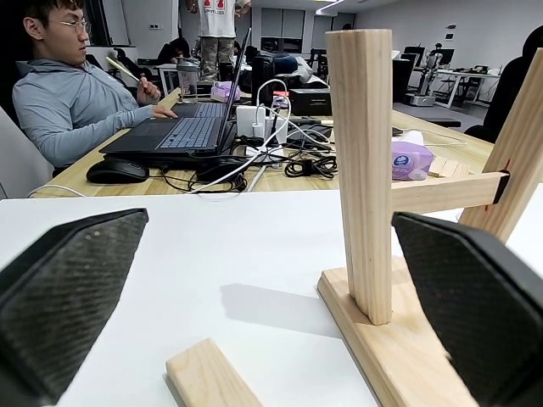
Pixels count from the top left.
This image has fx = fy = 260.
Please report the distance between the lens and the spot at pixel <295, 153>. 0.650 meters
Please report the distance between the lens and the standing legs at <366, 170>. 0.168 meters
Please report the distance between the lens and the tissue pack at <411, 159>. 0.527 meters
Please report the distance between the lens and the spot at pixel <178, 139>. 0.657 meters
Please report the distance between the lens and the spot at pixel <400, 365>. 0.197 meters
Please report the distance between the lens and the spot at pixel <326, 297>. 0.274 meters
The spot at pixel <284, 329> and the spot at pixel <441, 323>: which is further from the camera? the spot at pixel <284, 329>
